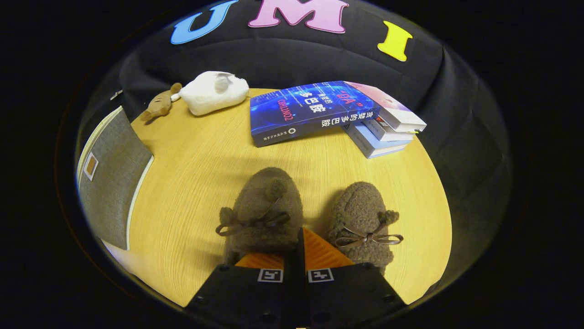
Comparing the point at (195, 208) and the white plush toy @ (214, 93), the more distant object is the white plush toy @ (214, 93).
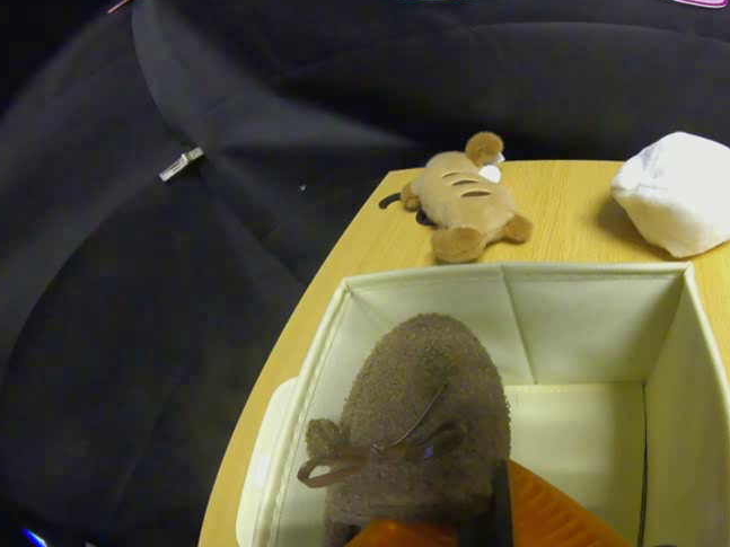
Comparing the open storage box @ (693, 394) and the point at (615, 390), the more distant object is the point at (615, 390).
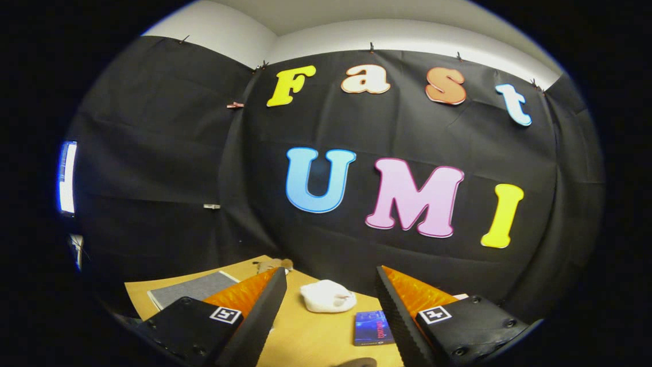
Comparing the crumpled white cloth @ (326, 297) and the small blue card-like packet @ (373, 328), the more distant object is the crumpled white cloth.
